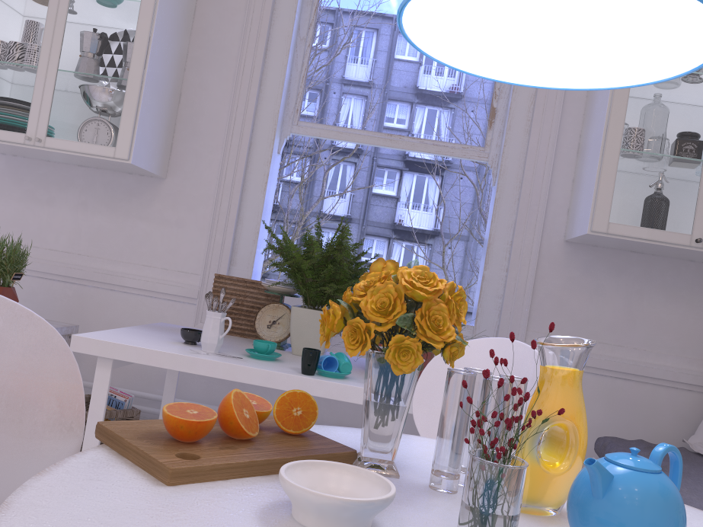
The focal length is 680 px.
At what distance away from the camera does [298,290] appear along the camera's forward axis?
2.46 m

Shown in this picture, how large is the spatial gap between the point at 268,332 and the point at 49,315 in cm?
122

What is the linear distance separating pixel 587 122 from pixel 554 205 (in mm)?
368

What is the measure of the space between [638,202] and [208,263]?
5.93 ft

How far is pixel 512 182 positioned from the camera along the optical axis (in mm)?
2982

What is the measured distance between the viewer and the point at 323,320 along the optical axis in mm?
1078

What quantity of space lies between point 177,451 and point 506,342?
0.98m

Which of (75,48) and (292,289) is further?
(75,48)

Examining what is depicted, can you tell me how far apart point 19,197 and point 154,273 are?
75 cm

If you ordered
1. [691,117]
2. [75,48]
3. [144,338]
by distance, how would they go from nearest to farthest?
[144,338]
[691,117]
[75,48]

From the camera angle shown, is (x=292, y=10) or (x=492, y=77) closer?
(x=492, y=77)

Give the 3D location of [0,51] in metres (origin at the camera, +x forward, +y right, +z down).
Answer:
(2.76, -1.44, -0.87)

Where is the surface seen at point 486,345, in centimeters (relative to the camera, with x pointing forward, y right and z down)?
(173, 34, 21)

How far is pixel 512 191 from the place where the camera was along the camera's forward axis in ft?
9.78

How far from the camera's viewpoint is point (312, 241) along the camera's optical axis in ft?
7.63

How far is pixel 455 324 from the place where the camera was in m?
1.05

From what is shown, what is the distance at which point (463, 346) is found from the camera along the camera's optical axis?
107 cm

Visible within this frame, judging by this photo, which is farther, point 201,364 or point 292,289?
point 292,289

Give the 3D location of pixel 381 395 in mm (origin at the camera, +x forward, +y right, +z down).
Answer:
(1064, 47, 208)

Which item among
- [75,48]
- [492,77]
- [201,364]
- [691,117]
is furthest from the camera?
[75,48]

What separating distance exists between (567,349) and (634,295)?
2.09 metres

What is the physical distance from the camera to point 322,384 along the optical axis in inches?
77.7

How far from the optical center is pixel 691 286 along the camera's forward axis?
2.86m
